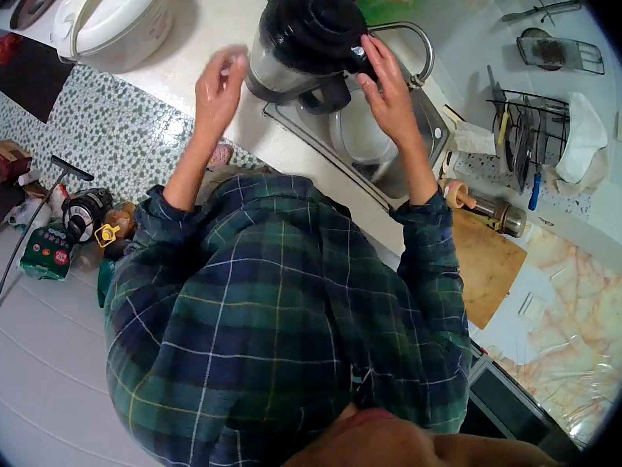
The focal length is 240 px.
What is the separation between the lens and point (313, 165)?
59.6 cm

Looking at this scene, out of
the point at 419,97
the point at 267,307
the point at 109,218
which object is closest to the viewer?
the point at 267,307

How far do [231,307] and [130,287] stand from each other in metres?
0.114

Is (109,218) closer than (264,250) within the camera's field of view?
No

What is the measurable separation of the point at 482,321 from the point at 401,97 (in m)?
0.725

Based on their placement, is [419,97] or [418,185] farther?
[419,97]

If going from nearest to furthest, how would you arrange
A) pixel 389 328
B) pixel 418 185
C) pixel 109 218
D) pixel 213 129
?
pixel 389 328 → pixel 213 129 → pixel 418 185 → pixel 109 218

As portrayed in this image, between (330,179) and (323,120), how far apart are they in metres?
0.254

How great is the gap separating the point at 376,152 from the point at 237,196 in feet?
1.972

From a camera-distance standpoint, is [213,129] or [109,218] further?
[109,218]

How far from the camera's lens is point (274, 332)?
0.626ft

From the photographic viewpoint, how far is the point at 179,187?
0.920ft

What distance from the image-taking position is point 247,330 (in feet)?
0.609

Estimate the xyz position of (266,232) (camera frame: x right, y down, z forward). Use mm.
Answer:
(-53, -1, 279)

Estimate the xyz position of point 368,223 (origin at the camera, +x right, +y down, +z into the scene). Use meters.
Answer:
(0.175, -0.031, 0.715)

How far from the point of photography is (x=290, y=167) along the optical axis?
56.9cm

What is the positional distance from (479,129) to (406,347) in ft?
2.052

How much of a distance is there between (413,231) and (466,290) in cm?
46.9

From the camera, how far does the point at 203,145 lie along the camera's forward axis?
264 mm

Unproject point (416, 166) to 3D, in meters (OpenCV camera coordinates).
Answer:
(0.151, -0.094, 0.309)

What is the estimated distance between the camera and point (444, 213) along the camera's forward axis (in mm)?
329

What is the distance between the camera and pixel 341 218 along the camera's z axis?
36.7 centimetres

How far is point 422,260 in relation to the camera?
0.374m
